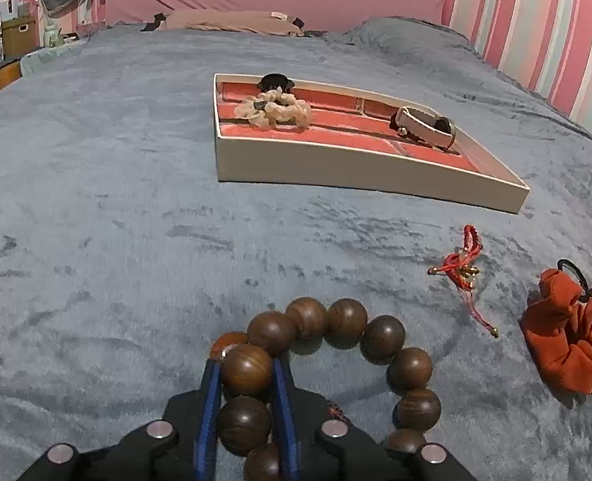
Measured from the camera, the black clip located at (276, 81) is 0.37 m away.
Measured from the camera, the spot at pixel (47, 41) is 1.28 m away.
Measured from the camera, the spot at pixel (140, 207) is 0.19 m away.
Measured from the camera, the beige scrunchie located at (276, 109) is 0.31 m away.
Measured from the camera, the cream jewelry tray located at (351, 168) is 0.24 m away.
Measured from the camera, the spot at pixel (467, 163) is 0.39 m away.
